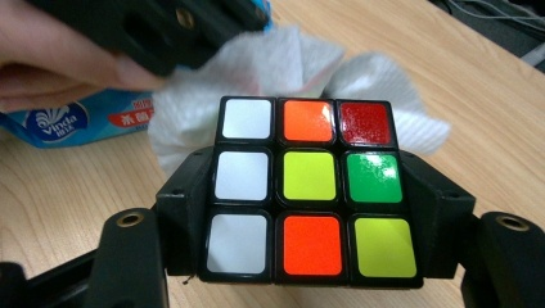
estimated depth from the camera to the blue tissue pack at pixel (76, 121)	18.4 cm
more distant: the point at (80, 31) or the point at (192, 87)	the point at (192, 87)
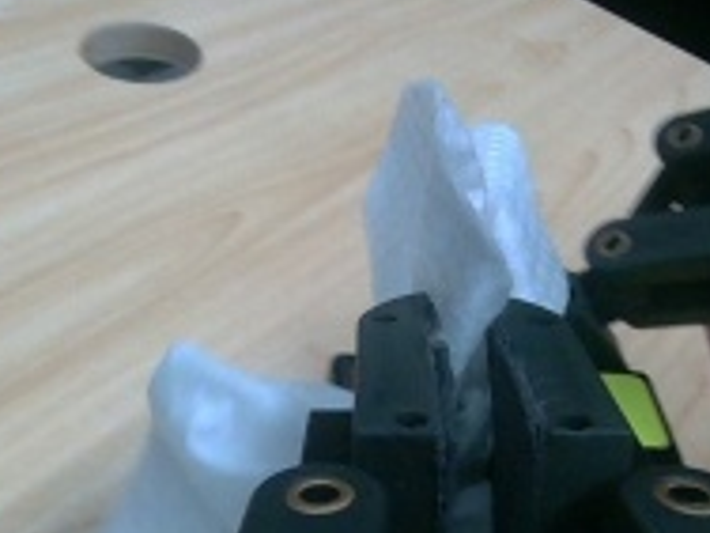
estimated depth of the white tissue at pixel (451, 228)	10.1 cm
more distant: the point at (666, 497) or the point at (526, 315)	the point at (526, 315)
